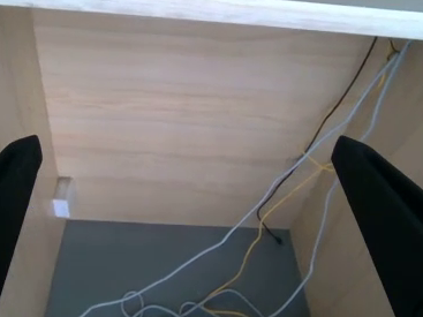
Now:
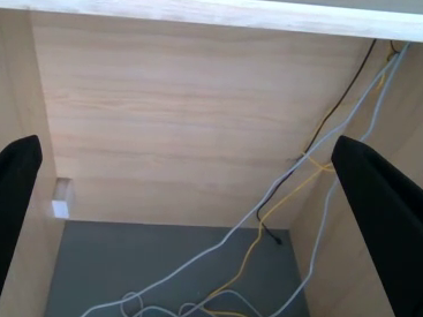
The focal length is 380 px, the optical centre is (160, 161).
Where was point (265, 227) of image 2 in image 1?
[266, 227]
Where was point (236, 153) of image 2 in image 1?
[237, 153]
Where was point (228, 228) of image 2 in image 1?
[229, 228]
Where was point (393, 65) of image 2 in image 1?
[393, 64]
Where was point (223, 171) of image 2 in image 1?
[223, 170]
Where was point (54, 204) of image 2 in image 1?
[55, 203]
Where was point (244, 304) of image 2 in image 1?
[245, 304]
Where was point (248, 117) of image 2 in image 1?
[248, 116]
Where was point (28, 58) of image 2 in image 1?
[29, 57]
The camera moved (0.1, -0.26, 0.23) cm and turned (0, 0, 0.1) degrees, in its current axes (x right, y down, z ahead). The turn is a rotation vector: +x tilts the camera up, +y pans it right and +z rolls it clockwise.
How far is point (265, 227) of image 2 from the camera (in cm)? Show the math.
Match in image 1: (266, 227)
Lens distortion: small
Corrected for the turn = (266, 227) rotated by (0, 0, -0.1) degrees = (266, 227)
Parallax in x = 266 - 265 = 1 px, too small to triangulate
Estimated depth ≈ 117.0 cm
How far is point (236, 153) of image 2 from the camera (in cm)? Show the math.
Match in image 1: (237, 153)
Lens distortion: small
Corrected for the turn = (237, 153) rotated by (0, 0, -0.1) degrees = (237, 153)
Parallax in x = 237 - 236 = 1 px, too small to triangulate
Estimated depth ≈ 96.9 cm
